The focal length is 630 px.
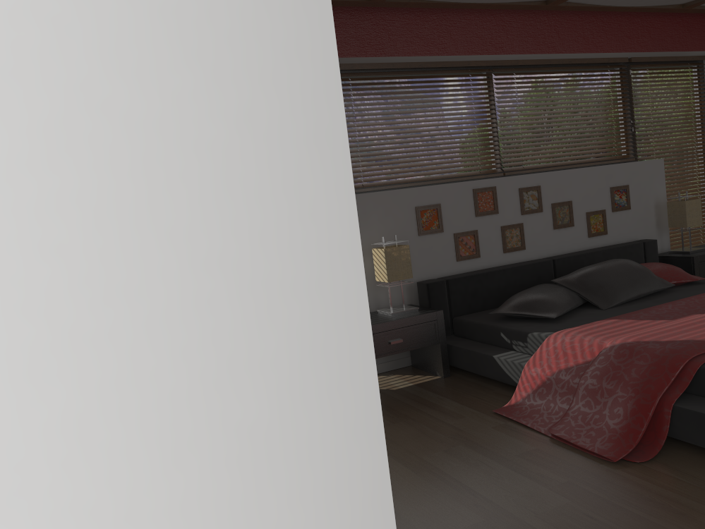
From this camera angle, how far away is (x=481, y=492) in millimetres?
2356

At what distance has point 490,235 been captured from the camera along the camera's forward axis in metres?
4.53

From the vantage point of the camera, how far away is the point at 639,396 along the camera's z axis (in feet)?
8.44

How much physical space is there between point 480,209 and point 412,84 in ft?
3.48

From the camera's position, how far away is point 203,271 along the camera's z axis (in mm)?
418

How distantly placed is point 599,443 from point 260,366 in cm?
247

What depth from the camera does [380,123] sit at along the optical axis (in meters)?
4.45

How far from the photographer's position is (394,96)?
4.55 metres

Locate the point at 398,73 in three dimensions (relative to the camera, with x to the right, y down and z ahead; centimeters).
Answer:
(33, -137, 448)

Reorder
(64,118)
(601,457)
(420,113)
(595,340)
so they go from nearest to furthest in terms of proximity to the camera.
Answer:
(64,118) → (601,457) → (595,340) → (420,113)

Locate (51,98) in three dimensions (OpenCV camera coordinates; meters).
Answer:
(-0.18, -0.10, 0.38)

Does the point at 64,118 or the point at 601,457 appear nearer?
the point at 64,118

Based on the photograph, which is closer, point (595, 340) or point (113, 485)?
point (113, 485)

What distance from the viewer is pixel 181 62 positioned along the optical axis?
41cm

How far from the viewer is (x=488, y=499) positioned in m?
2.30

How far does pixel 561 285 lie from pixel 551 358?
105cm

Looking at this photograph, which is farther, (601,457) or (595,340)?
(595,340)

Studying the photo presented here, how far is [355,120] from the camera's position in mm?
4432

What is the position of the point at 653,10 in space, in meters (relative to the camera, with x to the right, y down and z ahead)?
(2.38, -2.01, 4.95)

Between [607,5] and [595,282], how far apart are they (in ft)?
7.15

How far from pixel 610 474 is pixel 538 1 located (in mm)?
3344

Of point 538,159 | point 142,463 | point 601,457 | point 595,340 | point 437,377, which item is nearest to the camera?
point 142,463

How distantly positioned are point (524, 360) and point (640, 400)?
87cm
